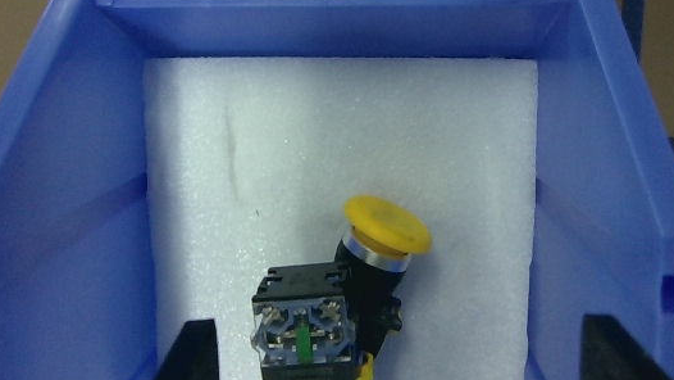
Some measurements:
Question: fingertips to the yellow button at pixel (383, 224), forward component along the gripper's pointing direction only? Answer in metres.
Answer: About 0.070 m.

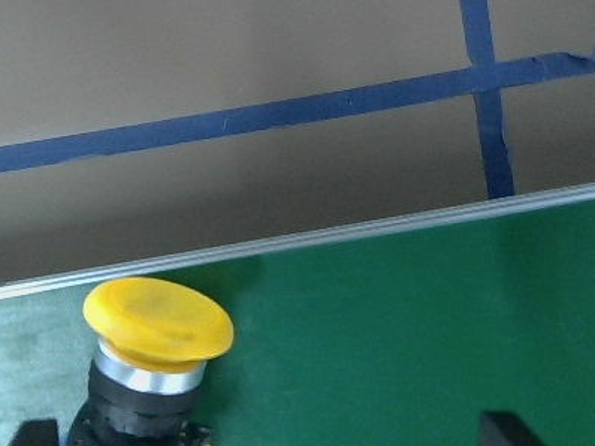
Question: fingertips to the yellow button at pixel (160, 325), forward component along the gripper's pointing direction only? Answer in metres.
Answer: About 0.038 m.

